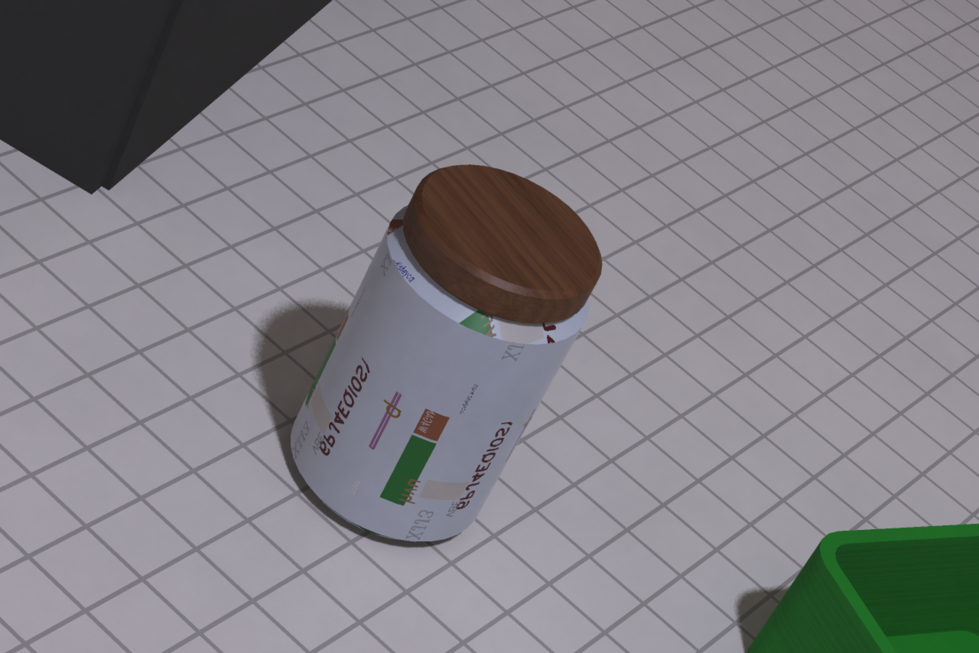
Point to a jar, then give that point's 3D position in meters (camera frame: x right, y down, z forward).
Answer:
(445, 352), at (-0.015, 0.009, 0.836)

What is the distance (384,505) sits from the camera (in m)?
0.88

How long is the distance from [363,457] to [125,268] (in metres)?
0.15

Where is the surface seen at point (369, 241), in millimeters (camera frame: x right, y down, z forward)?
(-50, -36, 1033)

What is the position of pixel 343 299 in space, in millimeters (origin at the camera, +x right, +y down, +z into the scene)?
(-59, -11, 994)

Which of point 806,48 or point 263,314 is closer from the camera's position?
point 263,314

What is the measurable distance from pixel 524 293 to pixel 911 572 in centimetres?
21.4

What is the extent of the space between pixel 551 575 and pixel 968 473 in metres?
0.25

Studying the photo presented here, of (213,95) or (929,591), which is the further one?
(213,95)

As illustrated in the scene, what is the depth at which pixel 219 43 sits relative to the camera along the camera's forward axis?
1.02 meters

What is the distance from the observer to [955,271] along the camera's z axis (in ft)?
3.98

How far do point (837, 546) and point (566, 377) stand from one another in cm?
16.4

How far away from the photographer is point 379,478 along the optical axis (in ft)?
2.86

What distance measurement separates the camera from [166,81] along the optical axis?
975 millimetres

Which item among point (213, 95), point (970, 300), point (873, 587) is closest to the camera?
point (873, 587)

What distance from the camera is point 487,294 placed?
32.41 inches

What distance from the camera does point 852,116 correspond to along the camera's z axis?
1297 mm

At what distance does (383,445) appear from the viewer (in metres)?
0.86
